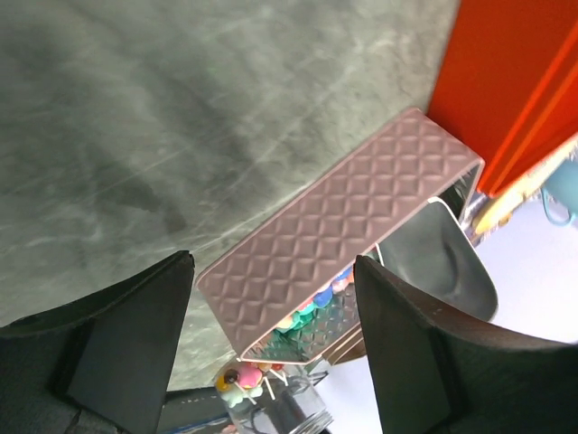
I'd like to know the distance between the spot at pixel (293, 191) and the spot at pixel (265, 252). I need it in metres.
I'd say 0.037 m.
In this picture, how far from the camera is the spot at pixel (110, 142)? I need it in metres.
I'd estimate 0.112 m.
Range to the spot at pixel (265, 252)? I need it in metres.
Roughly 0.191 m.
Calculate the distance from the spot at pixel (65, 78) to the spot at pixel (110, 142). I need it in metres.
They're about 0.024 m apart.
Which object, the spot at pixel (529, 272) or the spot at pixel (474, 220), has more distance to the camera?
The more distant is the spot at pixel (529, 272).
the spot at pixel (65, 78) vs the spot at pixel (390, 220), which is further away
The spot at pixel (390, 220).
Tell me the distance between the camera and the spot at pixel (293, 191). I need it in metres.
I'd estimate 0.197 m.
